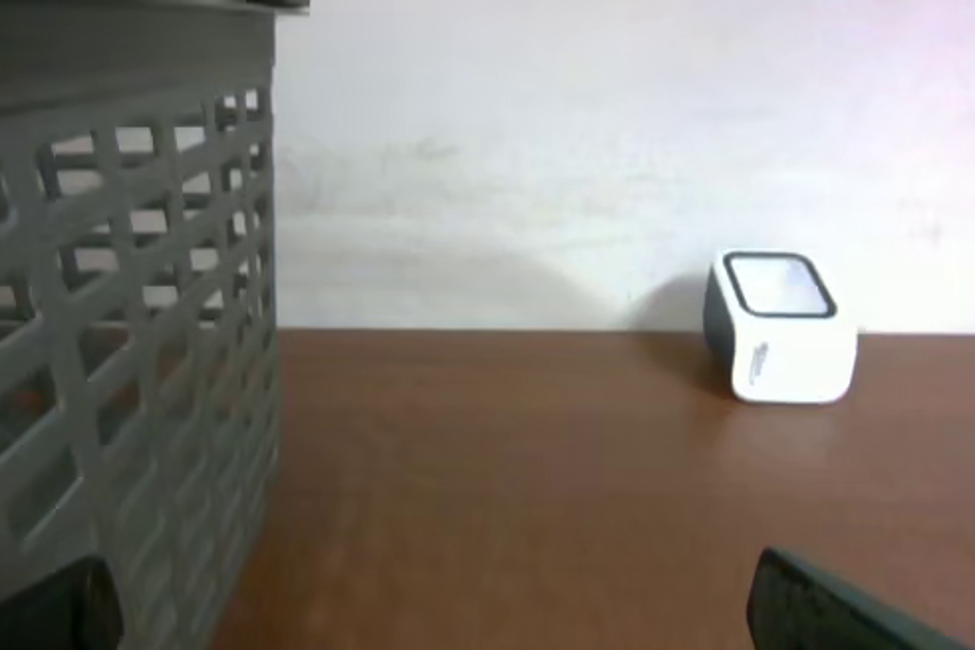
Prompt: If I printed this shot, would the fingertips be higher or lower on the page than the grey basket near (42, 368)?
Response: lower

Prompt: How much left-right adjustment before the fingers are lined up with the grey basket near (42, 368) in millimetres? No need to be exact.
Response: left by 90 millimetres

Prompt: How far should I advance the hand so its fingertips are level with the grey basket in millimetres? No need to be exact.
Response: 59 millimetres

